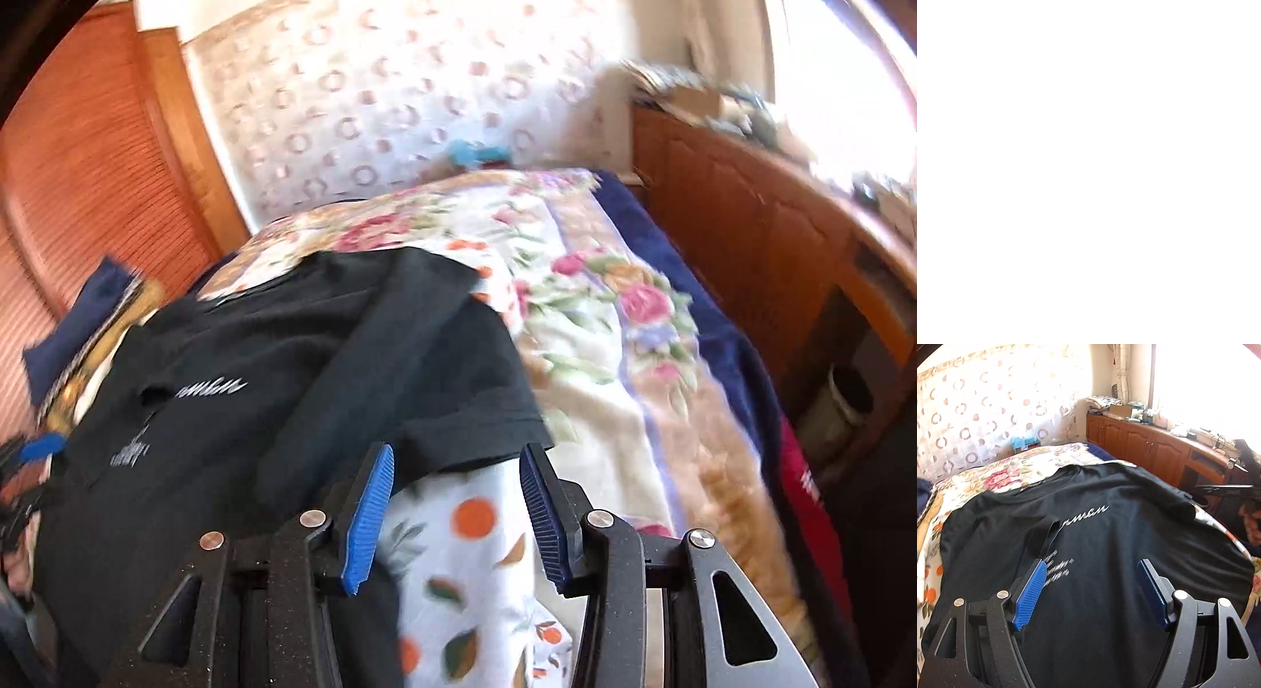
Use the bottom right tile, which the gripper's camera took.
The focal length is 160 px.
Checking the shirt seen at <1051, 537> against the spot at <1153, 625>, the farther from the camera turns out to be the shirt seen at <1051, 537>.
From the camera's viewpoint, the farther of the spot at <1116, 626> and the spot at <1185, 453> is the spot at <1185, 453>.
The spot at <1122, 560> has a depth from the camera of 7.9 inches.
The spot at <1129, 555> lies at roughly 8.2 inches from the camera.
